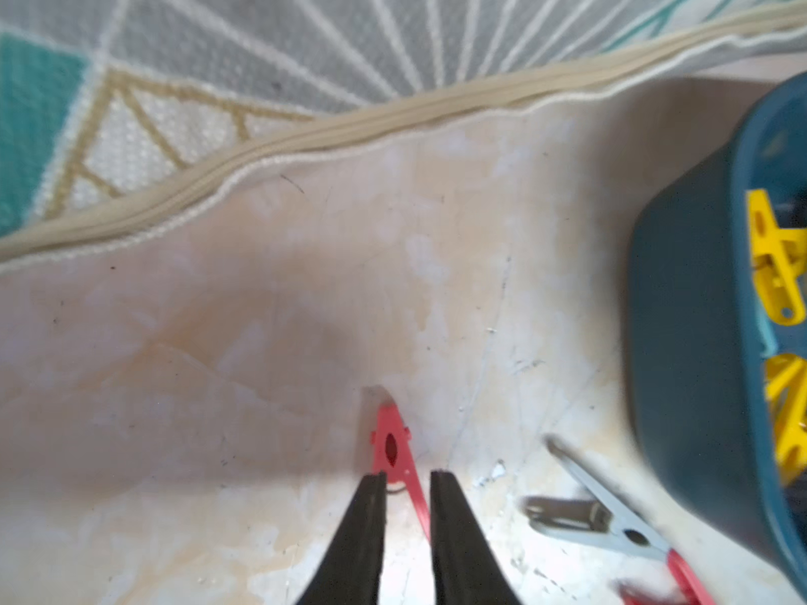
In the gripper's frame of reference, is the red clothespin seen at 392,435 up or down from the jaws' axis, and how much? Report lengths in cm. 2.6cm down
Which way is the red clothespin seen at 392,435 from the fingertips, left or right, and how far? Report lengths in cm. 0.5cm left
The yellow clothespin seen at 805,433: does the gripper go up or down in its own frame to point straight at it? down
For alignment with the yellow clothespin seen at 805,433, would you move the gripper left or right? right
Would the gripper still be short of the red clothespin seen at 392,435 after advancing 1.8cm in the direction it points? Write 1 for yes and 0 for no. 1
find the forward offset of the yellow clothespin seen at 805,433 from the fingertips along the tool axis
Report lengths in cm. 4.3cm
